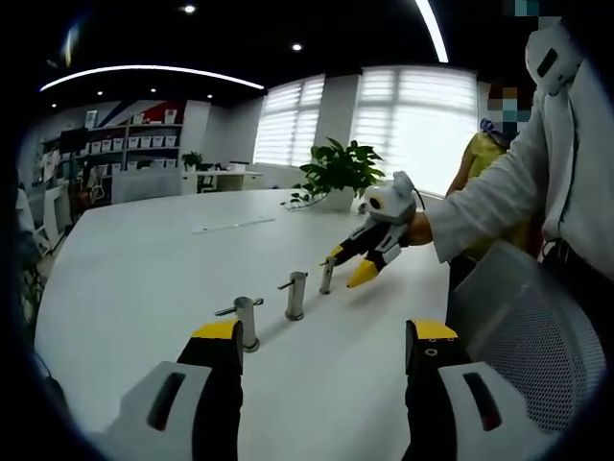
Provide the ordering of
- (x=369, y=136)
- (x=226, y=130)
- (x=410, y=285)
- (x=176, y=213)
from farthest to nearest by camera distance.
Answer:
(x=226, y=130) > (x=369, y=136) > (x=176, y=213) > (x=410, y=285)

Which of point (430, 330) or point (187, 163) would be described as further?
point (187, 163)

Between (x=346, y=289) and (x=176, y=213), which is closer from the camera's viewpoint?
(x=346, y=289)

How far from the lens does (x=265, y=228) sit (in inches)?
23.20

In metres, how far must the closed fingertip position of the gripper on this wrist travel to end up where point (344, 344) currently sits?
0.131

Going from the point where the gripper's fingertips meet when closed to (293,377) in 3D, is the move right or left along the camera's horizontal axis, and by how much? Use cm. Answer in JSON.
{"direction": "left", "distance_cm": 3.2}

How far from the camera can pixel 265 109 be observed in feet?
12.018

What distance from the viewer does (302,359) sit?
18.9 centimetres

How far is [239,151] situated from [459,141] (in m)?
4.402

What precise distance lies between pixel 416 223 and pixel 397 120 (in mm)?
2462

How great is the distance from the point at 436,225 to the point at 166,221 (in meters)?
0.721

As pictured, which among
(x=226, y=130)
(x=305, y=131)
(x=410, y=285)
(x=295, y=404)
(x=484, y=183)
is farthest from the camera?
(x=226, y=130)

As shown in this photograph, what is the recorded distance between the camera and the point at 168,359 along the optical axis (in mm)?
136

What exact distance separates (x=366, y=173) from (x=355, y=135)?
1.989 meters

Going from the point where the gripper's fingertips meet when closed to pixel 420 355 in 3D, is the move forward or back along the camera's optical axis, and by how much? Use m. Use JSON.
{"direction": "back", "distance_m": 0.043}

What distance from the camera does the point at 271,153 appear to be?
3.656 meters

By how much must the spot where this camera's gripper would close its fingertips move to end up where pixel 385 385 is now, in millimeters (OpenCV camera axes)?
(63, 100, 46)

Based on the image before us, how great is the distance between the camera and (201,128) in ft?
13.099

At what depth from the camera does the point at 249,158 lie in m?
4.045

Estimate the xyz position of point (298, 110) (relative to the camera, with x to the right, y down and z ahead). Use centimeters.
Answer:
(-40.0, -218.8, 313.3)

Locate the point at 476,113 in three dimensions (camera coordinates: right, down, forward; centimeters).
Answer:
(181.2, -140.2, 153.2)

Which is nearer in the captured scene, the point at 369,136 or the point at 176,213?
the point at 176,213

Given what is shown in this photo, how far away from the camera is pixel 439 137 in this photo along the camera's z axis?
1.896 m

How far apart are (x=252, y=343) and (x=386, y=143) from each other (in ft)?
8.684

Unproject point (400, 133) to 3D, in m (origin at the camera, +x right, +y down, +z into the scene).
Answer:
(0.990, -1.247, 2.184)

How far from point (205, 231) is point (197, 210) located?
24.7 centimetres

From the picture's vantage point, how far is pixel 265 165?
3740mm
